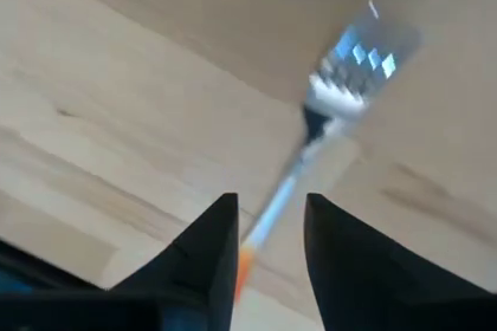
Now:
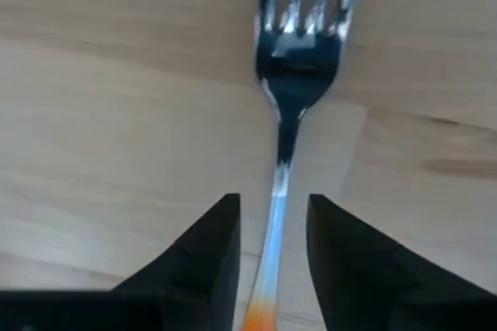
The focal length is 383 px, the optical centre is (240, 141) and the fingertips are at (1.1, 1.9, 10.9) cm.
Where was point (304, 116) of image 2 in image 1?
[322, 139]
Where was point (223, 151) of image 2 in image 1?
[258, 144]
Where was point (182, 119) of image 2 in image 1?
[241, 116]
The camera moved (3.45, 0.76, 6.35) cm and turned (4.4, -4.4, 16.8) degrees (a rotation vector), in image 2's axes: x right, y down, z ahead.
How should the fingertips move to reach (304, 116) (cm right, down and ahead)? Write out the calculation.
Match in image 1: (322, 139)
Lens distortion: small
Corrected for the turn = (322, 139) rotated by (-4.4, 4.4, -16.8) degrees = (353, 140)
Disparity in x = 353 − 304 = 49 px
Pixels from centre = 353 − 240 = 113 px
Depth = (focal length × move right − pixels from centre × move ahead) ÷ disparity = (383 × 3.45 − 113 × 6.35) ÷ 49 = (1321.35 − 717.55) ÷ 49 = 603.8 ÷ 49 = 12.3 cm
Right of the camera = (x − centre x) × depth ÷ focal length = (304 − 240) × 12.3 ÷ 383 = 2.1 cm
Down from the camera = (y − centre y) × depth ÷ focal length = (116 − 141) × 12.3 ÷ 383 = -0.8 cm
From the fingertips = (right, down, depth) − fingertips = (2.1, -0.8, 12.3) − (1.1, 1.9, 10.9) = (1.0, -2.7, 1.4) cm
Between the fingers? no
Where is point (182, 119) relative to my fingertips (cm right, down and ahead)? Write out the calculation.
Match in image 1: (241, 116)
Lens distortion: small
Corrected for the turn = (241, 116) rotated by (-4.4, 4.4, -16.8) degrees = (267, 142)
Disparity in x = 267 − 182 = 85 px
Pixels from centre = 267 − 240 = 27 px
Depth = (focal length × move right − pixels from centre × move ahead) ÷ disparity = (383 × 3.45 − 27 × 6.35) ÷ 85 = (1321.35 − 171.45) ÷ 85 = 1149.9 ÷ 85 = 13.5 cm
Right of the camera = (x − centre x) × depth ÷ focal length = (182 − 240) × 13.5 ÷ 383 = -2.0 cm
Down from the camera = (y − centre y) × depth ÷ focal length = (119 − 141) × 13.5 ÷ 383 = -0.8 cm
From the fingertips = (right, down, depth) − fingertips = (-2.0, -0.8, 13.5) − (1.1, 1.9, 10.9) = (-3.1, -2.7, 2.6) cm
Between the fingers? no
